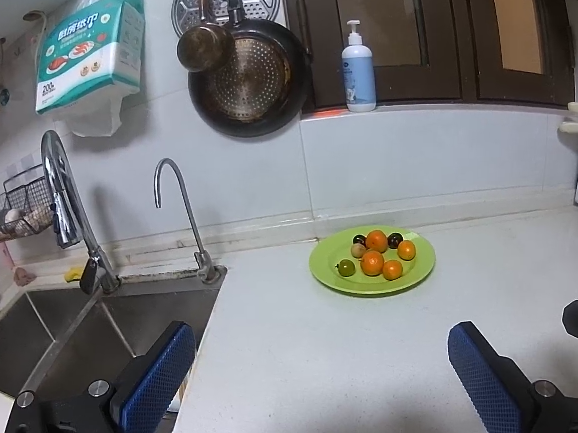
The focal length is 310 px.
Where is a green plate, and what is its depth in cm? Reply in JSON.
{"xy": [331, 250], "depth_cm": 57.1}
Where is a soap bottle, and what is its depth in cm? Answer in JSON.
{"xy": [356, 57], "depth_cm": 49.8}
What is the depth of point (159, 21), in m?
0.429
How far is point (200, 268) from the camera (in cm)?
54.4
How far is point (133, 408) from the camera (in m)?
0.063
